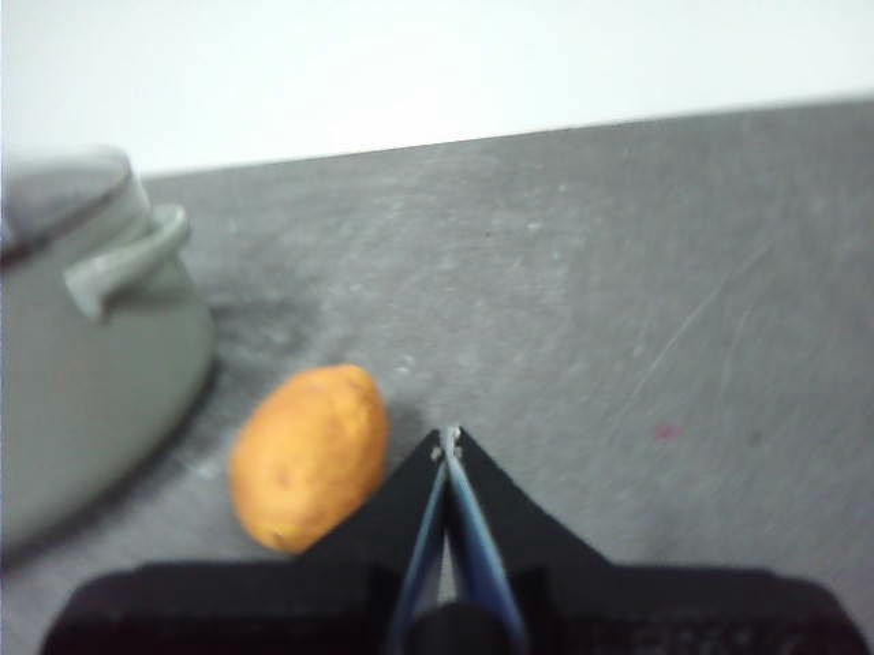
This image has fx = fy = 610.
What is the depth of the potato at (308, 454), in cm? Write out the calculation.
True size ≈ 8.1 cm
Opposite edges: (234, 514), (382, 396)
Size in the image = √((382 - 234)² + (514 - 396)²) = 189 px
Distance from the camera = focal length × true size / size in the image = 610 × 8.1 / 189 = 26.1 cm
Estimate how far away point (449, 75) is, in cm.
73.8
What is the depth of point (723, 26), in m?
0.641
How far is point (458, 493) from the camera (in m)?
0.105
